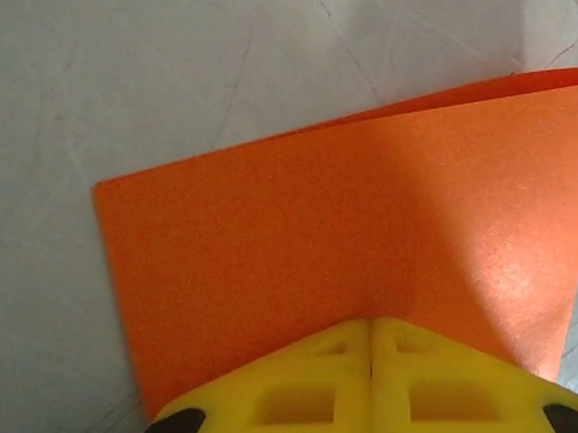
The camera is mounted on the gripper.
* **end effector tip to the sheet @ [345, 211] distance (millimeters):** 28
